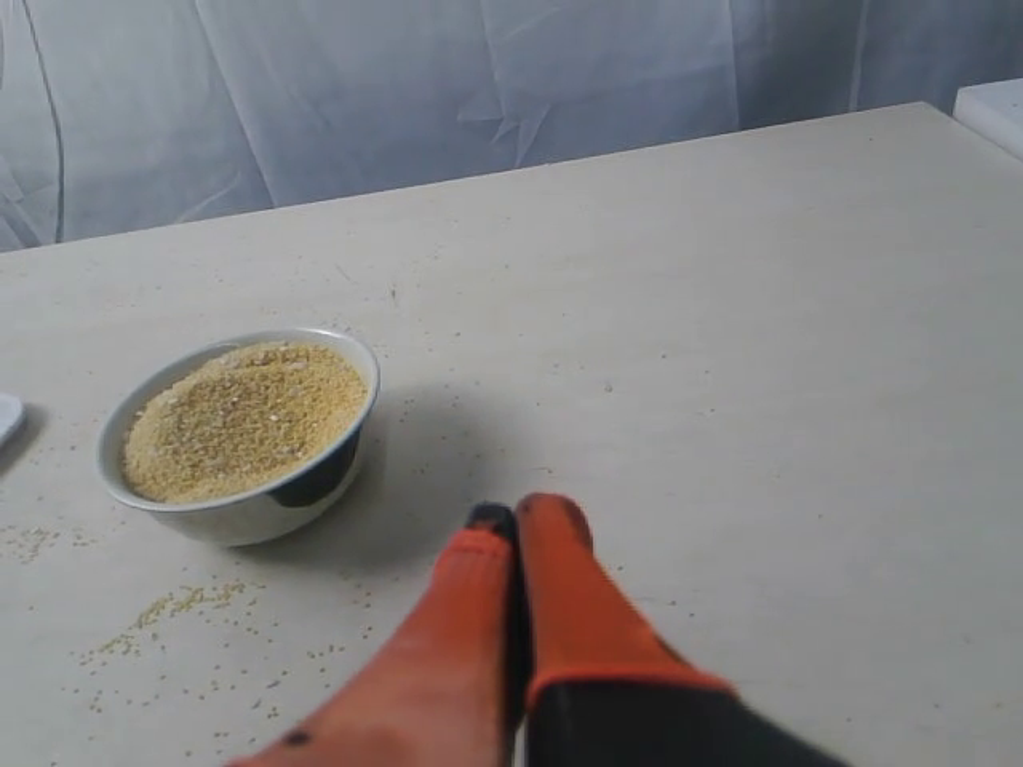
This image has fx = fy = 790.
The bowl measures 11.9 cm across.
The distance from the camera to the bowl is 31.9 cm.
